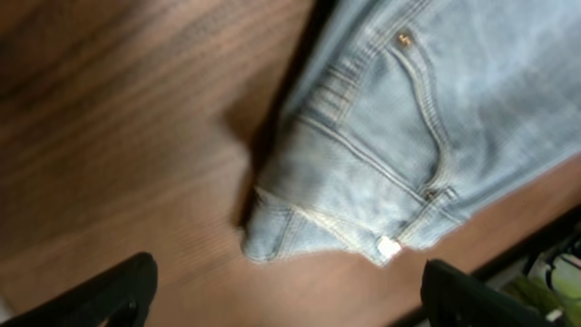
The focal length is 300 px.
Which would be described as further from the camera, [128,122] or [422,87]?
[422,87]

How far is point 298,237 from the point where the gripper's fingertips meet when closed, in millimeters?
73

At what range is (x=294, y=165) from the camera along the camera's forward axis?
5.71 inches

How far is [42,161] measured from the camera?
0.386 feet

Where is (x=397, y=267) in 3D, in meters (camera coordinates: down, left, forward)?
(0.108, -0.110, 0.308)

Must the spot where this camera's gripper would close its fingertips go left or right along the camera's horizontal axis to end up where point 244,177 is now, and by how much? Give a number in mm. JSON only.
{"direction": "left", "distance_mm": 25}

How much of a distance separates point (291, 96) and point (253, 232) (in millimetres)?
78

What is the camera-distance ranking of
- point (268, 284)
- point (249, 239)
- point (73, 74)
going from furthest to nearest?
point (268, 284) → point (249, 239) → point (73, 74)

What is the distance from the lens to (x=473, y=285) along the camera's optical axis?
7.2 centimetres

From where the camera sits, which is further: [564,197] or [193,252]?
[564,197]

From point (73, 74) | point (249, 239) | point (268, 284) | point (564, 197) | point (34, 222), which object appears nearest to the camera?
point (73, 74)

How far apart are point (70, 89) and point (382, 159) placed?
14.3 cm

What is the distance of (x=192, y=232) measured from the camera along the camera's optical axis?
0.556ft

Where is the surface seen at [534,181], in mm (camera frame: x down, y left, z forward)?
(19, -273, 328)

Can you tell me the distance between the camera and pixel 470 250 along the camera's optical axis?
14.45 inches

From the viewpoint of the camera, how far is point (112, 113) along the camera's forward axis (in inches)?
4.68

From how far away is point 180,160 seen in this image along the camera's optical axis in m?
0.142

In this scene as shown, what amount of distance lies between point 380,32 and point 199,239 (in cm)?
14.7

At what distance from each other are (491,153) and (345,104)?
108 mm

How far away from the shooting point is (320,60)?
0.436ft

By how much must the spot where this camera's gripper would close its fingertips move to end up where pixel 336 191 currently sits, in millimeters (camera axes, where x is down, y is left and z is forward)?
(-20, -24, 60)

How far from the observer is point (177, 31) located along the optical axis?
113 millimetres

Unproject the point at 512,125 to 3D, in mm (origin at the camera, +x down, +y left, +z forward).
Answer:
(-24, -135, 179)

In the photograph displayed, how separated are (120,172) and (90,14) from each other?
2.56 inches

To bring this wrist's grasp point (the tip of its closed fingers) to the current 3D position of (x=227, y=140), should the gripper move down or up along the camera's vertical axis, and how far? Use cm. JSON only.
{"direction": "up", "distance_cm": 4.6}

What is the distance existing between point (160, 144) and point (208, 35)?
5.3 centimetres

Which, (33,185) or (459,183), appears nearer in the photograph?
(33,185)
